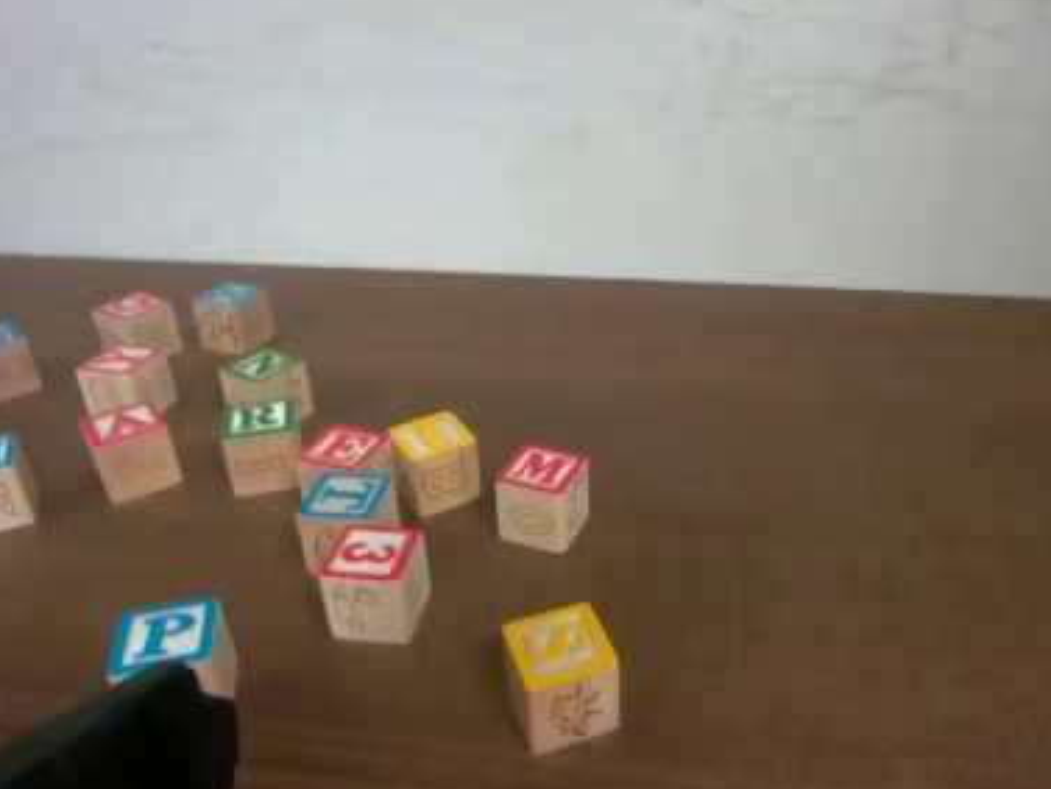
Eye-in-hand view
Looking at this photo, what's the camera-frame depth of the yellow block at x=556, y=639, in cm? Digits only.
29.5
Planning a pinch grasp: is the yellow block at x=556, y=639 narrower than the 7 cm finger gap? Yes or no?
Yes.
